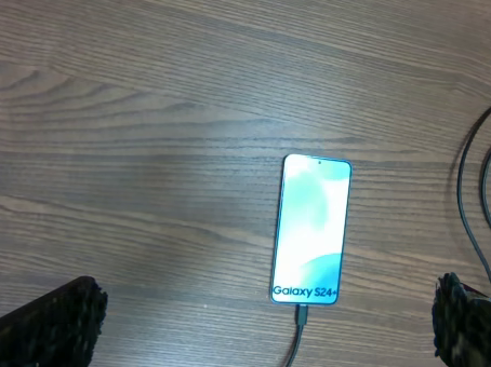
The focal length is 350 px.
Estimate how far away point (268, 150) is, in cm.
37.5
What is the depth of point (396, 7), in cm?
40.4
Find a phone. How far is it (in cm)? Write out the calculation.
Location: (314, 194)
Endpoints: (303, 304), (319, 157)
Span in the image = sqrt((319 - 303)**2 + (304 - 157)**2) = 148 px
Physical span ~ 15.9 cm
Distance = focal length * physical span / span in the image = 350 * 15.9 / 148 = 37.6 cm
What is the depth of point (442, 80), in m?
0.416
